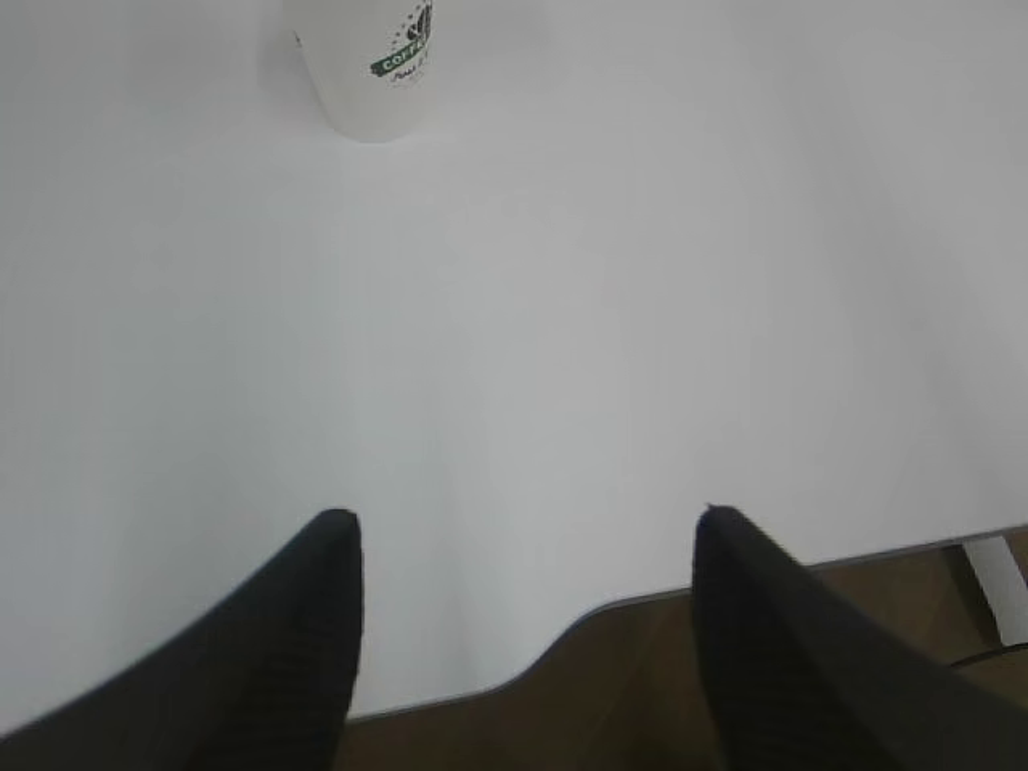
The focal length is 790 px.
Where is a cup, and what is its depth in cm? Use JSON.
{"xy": [365, 63], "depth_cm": 37.9}
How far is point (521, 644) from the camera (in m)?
0.316
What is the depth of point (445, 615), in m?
0.321
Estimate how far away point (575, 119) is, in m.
0.449
